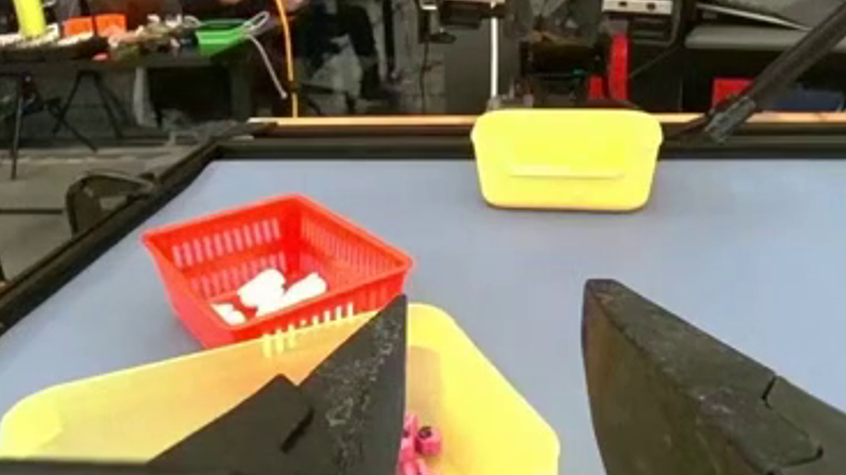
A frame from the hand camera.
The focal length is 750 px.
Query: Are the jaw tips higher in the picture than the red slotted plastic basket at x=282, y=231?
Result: No.
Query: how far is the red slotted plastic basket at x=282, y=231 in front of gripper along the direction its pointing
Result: 0.39 m.
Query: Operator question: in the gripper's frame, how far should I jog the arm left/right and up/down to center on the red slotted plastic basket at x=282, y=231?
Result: Left by 0.10 m / down by 0.15 m.
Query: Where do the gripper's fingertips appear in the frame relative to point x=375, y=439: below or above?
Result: Above.
